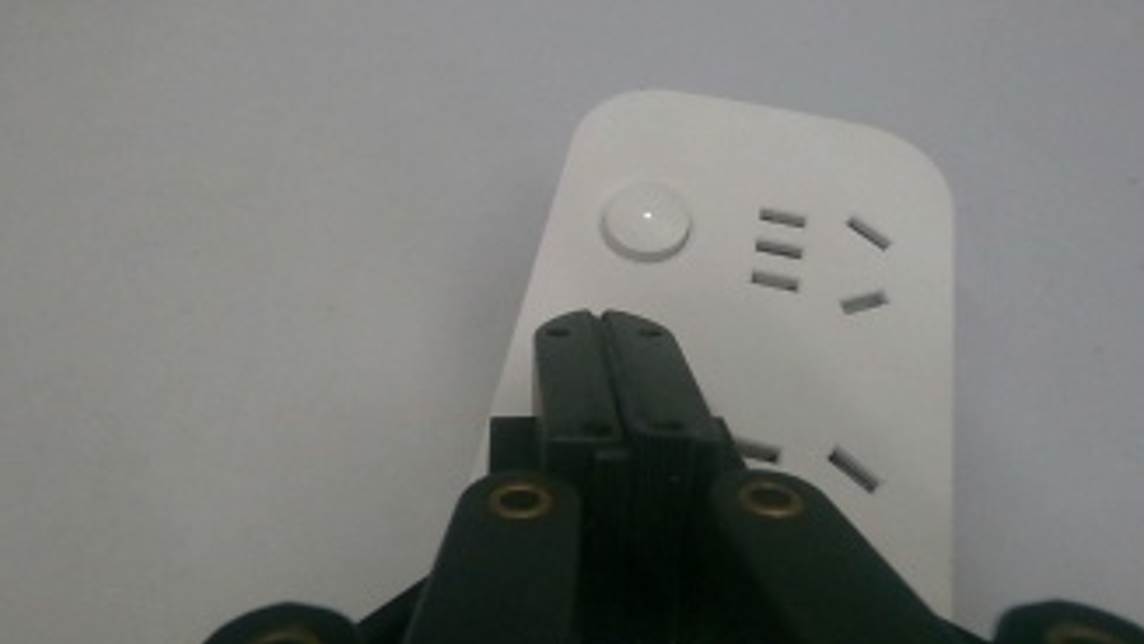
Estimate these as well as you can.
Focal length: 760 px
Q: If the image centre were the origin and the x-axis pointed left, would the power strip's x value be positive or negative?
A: negative
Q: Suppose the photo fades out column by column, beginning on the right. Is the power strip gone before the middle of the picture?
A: yes
